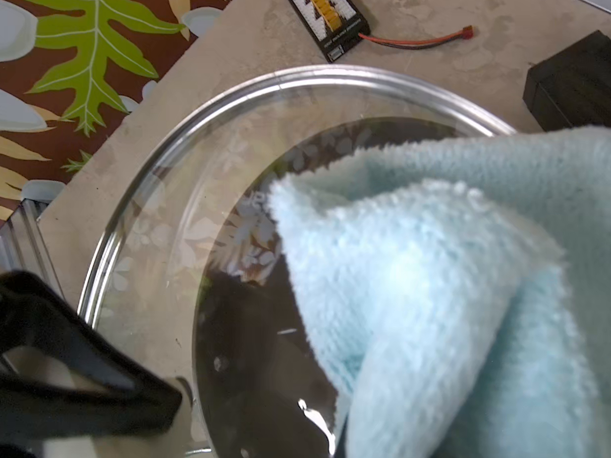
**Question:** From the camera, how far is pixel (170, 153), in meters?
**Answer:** 0.211 m

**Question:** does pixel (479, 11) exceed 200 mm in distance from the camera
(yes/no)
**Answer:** Yes

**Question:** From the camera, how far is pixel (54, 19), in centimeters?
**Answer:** 53.8 cm

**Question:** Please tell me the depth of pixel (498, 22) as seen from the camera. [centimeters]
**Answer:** 35.0 cm

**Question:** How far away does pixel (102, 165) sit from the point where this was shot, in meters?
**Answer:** 0.607 m

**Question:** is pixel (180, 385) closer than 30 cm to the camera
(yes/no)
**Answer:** Yes

